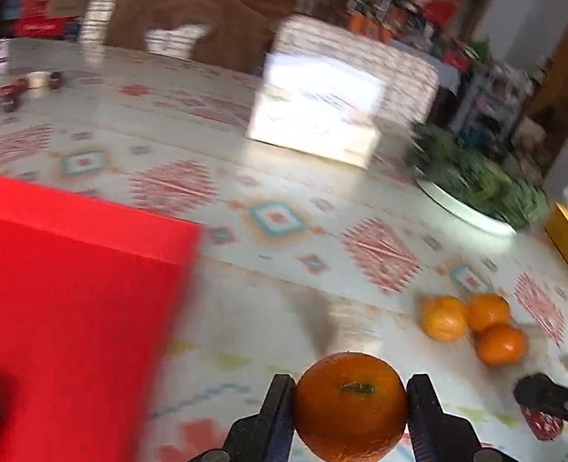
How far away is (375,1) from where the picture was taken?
2421 mm

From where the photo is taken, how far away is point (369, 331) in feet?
0.681

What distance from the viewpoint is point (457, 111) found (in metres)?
3.705

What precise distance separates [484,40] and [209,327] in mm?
5147

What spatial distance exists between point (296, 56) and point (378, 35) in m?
2.419

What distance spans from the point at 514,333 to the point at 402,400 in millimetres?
179

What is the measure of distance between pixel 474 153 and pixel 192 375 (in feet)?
1.463

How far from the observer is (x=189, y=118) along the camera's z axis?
43.8cm

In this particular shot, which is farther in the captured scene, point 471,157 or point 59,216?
point 471,157

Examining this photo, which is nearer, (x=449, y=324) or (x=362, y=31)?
(x=449, y=324)

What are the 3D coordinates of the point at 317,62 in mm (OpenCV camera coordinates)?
(31, -194, 412)

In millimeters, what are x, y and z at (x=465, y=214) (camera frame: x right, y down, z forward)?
(208, -23, 412)

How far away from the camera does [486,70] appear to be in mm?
3362

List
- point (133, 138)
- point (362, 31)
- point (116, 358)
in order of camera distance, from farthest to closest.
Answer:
1. point (362, 31)
2. point (133, 138)
3. point (116, 358)

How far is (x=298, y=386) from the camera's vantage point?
11.2 cm

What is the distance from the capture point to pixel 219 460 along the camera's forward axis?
2.96 inches

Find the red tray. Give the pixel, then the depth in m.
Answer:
[40, 314], 0.181 m

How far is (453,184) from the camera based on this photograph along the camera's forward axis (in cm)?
41.8
